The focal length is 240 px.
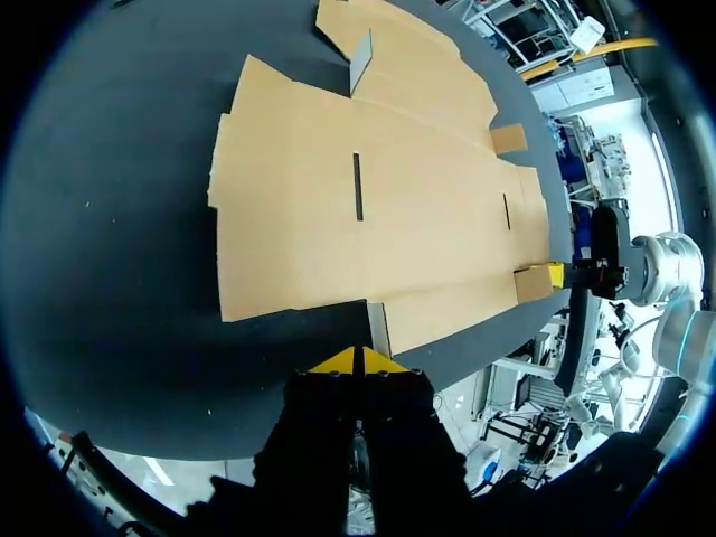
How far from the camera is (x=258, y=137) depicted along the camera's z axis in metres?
0.11

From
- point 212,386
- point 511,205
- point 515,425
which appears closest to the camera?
point 212,386

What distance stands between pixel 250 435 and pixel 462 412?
1.84m

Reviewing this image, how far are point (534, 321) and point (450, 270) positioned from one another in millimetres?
233

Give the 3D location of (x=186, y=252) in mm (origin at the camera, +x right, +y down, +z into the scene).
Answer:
(-84, -5, 91)

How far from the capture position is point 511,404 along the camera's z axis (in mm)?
1214

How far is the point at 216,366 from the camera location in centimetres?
9.5

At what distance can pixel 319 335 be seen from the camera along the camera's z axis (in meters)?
0.12

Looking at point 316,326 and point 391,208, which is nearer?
point 316,326

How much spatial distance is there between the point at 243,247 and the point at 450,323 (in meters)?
0.15

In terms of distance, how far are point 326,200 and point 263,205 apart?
0.112 feet

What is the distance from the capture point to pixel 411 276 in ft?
0.50

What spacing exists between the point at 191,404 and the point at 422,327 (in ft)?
0.51

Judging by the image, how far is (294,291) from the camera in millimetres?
115

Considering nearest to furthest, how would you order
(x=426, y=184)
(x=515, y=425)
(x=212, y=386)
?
1. (x=212, y=386)
2. (x=426, y=184)
3. (x=515, y=425)

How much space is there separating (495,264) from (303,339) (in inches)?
7.43

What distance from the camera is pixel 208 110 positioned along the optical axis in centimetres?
9.3

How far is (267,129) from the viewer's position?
108 mm

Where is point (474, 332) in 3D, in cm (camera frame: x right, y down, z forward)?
(10.6, 6.5, 19.2)

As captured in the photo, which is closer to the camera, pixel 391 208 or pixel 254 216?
pixel 254 216

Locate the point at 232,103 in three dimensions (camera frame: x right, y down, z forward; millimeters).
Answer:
(-74, -92, 99)

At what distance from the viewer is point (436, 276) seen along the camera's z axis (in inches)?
6.46

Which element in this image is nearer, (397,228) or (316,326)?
(316,326)
